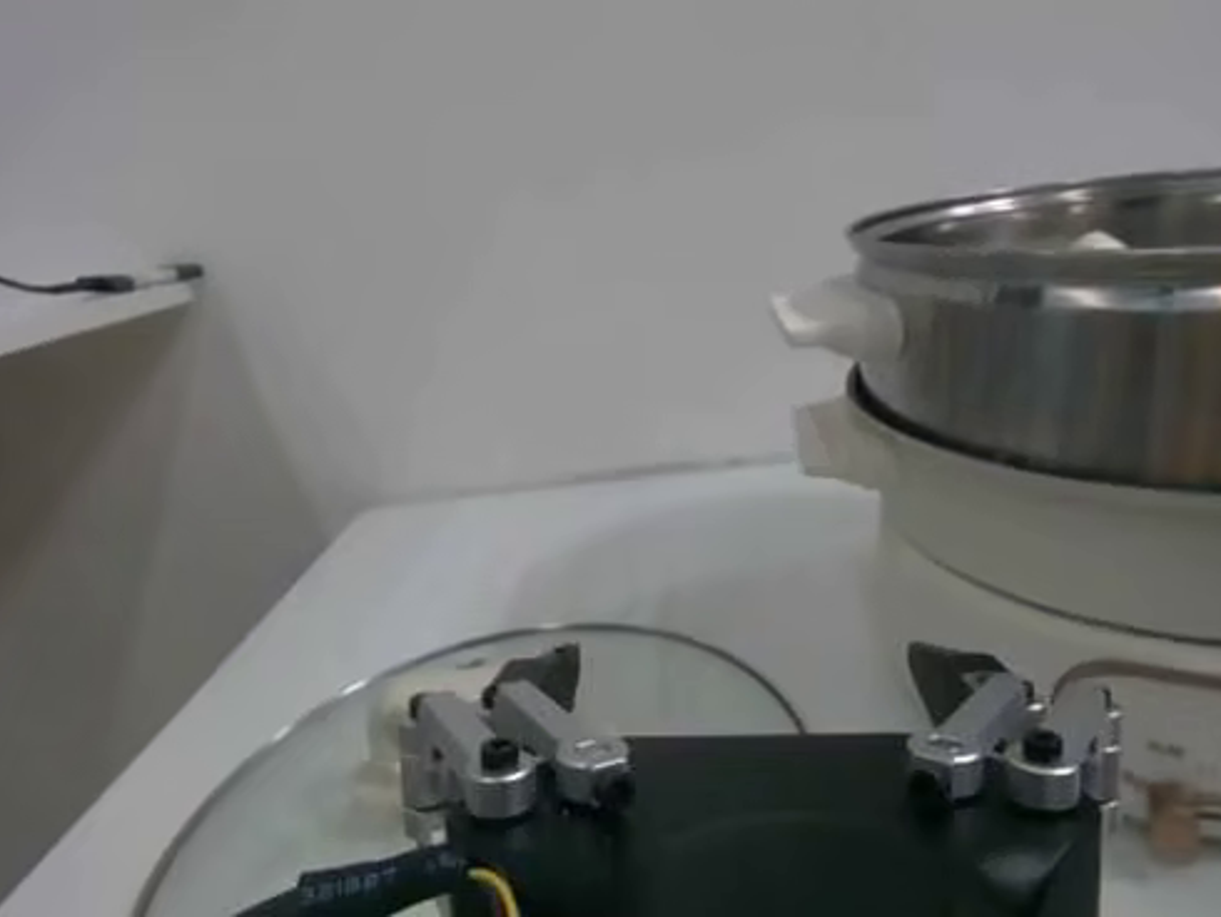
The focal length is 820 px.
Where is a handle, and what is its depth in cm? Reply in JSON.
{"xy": [836, 317], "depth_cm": 32.3}
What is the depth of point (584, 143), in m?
0.620
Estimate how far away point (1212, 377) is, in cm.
23.3
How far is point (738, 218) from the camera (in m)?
0.641
